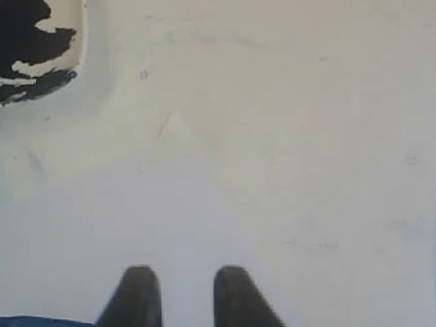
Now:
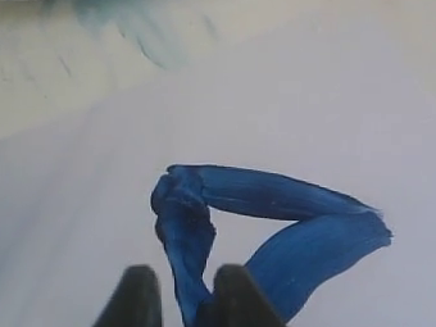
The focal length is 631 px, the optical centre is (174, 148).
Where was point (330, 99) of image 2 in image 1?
[152, 241]
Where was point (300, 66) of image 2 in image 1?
[125, 206]
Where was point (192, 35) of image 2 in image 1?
[16, 172]
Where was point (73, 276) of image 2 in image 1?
out of view
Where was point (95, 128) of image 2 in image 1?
out of view
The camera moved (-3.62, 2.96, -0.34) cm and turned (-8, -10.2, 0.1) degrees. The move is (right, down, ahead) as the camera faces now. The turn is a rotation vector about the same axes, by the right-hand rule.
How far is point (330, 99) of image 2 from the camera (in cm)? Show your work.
In image 1: (152, 241)
Lens distortion: small
Without the rotation = (152, 241) rotated by (8, 10.2, -0.1) degrees = (265, 152)
Parallax in x = 265 - 330 = -65 px
Pixels from centre = 265 - 174 = 91 px
Depth = (focal length * move right - pixels from centre * move ahead) / parallax = (631 * (-3.62) - 91 * (-0.34)) / (-65) = (-2284.22 - (-30.94)) / (-65) = -2253.28 / (-65) = 34.7 cm
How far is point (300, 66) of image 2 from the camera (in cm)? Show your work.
In image 1: (125, 206)
Lens distortion: small
Without the rotation = (125, 206) rotated by (8, 10.2, -0.1) degrees = (238, 117)
Parallax in x = 238 - 300 = -62 px
Pixels from centre = 238 - 174 = 64 px
Depth = (focal length * move right - pixels from centre * move ahead) / parallax = (631 * (-3.62) - 64 * (-0.34)) / (-62) = (-2284.22 - (-21.76)) / (-62) = -2262.46 / (-62) = 36.5 cm
